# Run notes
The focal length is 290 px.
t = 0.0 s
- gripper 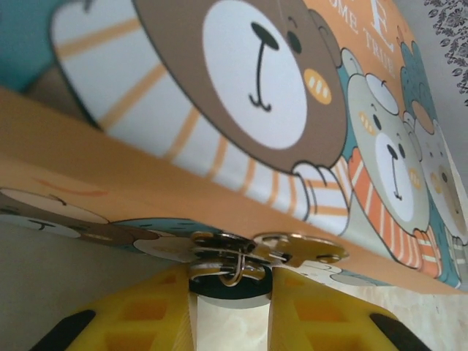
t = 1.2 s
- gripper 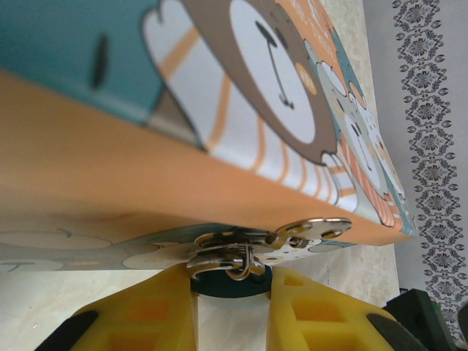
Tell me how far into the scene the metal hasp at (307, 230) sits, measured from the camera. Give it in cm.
Depth: 6.6 centimeters.
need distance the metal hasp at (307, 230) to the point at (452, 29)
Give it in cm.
Straight line: 62.9 centimeters.
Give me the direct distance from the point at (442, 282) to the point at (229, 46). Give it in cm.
~72.1 centimeters
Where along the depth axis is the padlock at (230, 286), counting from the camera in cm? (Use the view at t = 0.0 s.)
About 7.7 centimeters.
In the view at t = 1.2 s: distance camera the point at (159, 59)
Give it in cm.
About 3.2 centimeters from the camera.
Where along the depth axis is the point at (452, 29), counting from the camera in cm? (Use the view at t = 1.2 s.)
Its depth is about 49.5 centimeters.
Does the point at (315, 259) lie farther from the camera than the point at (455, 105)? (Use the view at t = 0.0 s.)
no
